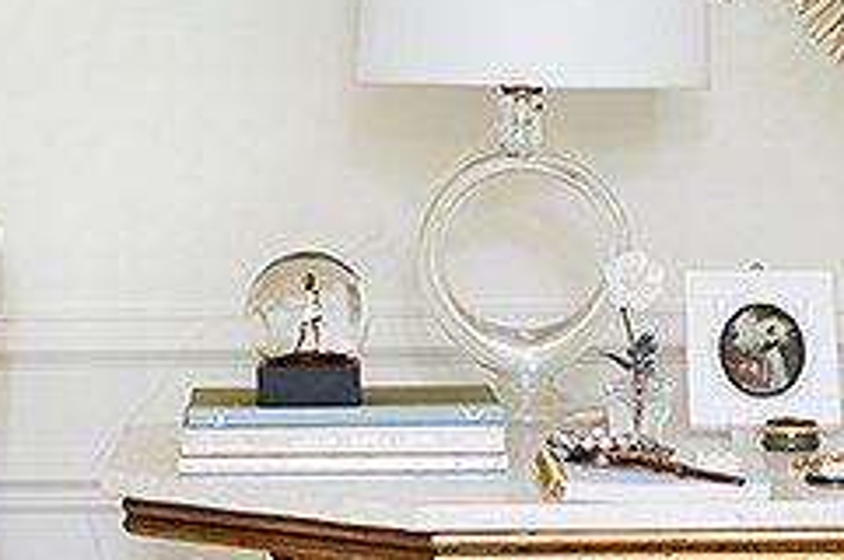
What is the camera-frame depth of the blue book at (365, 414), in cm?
265.2
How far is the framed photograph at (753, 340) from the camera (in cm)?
283.8
